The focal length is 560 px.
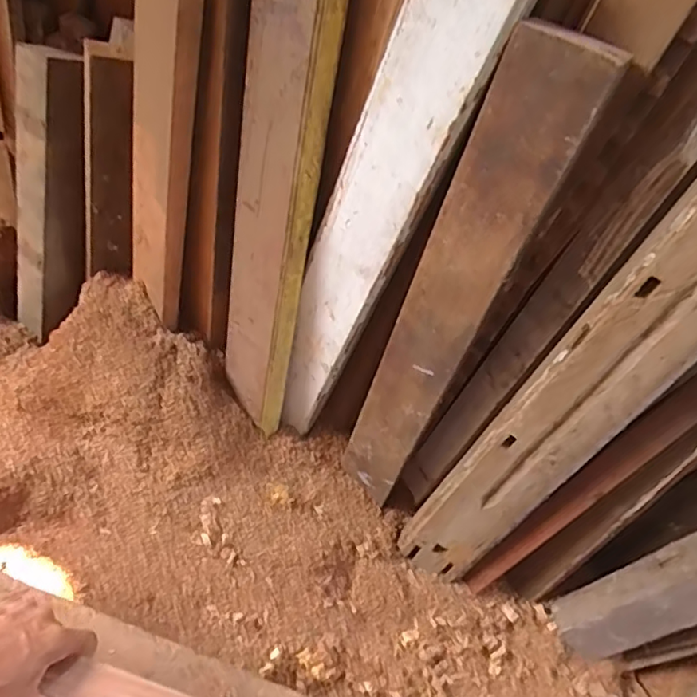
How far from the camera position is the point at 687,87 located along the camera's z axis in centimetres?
67.0

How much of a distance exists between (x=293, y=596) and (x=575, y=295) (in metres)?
0.72

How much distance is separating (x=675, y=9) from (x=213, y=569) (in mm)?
1054

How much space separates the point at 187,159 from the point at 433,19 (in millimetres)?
484

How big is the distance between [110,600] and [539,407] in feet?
2.48

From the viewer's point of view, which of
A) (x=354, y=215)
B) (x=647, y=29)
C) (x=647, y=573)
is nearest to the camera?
(x=647, y=29)

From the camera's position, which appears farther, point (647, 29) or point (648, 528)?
point (648, 528)

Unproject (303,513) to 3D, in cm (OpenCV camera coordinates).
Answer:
(-8.9, 32.5, 110.8)

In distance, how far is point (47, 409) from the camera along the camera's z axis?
1.05m

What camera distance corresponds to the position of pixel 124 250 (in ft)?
3.72

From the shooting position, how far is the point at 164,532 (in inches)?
40.84

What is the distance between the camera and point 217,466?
3.502 feet

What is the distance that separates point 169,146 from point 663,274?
0.78 m

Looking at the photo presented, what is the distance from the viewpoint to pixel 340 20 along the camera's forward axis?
736mm

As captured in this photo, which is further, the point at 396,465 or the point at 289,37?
the point at 396,465

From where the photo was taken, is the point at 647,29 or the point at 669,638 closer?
the point at 647,29

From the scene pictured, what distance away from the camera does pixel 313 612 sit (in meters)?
1.03

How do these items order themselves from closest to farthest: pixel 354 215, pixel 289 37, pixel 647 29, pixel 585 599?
pixel 647 29, pixel 289 37, pixel 354 215, pixel 585 599

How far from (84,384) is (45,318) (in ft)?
0.82

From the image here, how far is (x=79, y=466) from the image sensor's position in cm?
104.3

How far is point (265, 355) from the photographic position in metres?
1.06

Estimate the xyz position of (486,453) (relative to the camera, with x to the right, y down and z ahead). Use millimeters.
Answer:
(232, 177, 947)

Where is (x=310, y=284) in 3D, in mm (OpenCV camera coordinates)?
(-66, -112, 976)
